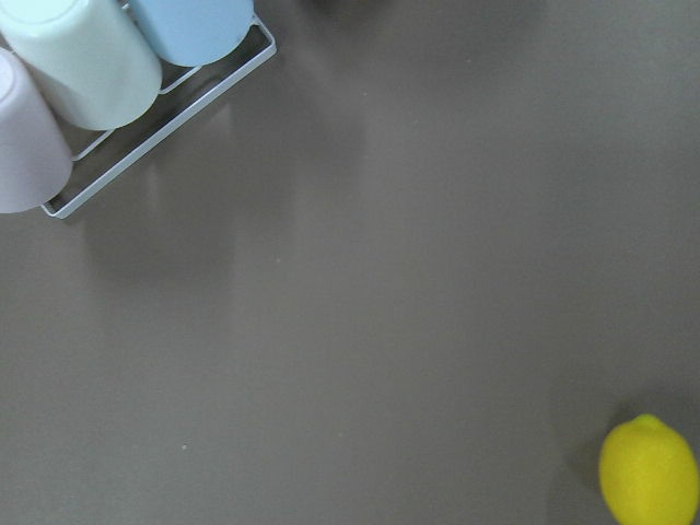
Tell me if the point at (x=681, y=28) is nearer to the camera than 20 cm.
no
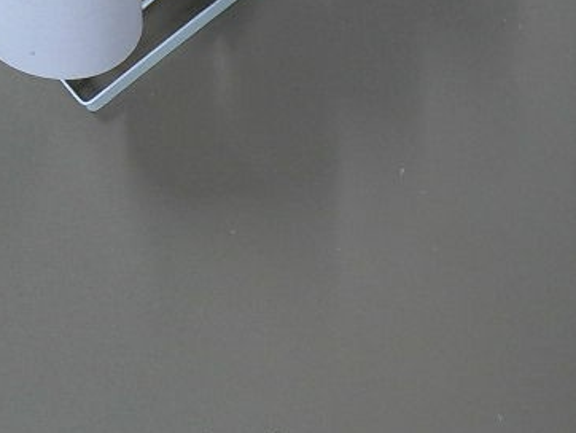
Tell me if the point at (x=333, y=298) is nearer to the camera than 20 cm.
no
